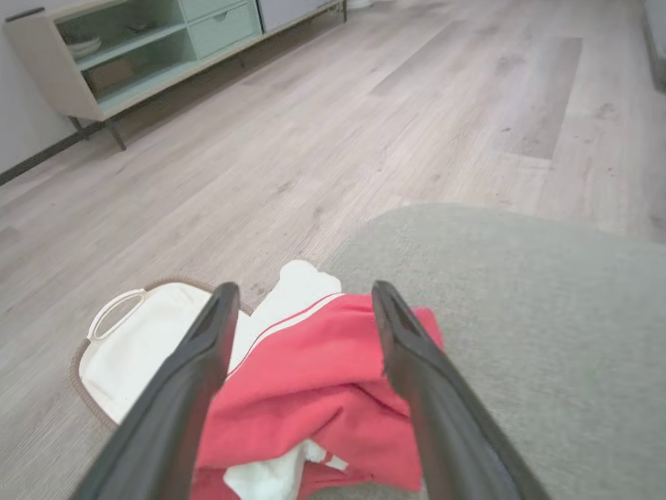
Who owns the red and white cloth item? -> I can't tell from the photo who owns it.
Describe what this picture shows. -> Two dark gripper fingers are in front of a crumpled red and white cloth item lying beside a white item with a loop, with a grey rug or mat, a wood-look floor and a low cabinet also in view.
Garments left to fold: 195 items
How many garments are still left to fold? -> 195 items
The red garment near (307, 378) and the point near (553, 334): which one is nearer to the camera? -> The red garment
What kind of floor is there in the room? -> The floor is pale and looks like wooden planks.
